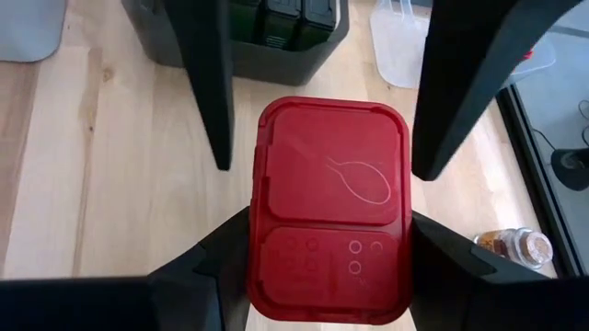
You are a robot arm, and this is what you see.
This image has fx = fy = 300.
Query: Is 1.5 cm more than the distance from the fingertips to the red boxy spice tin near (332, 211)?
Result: no
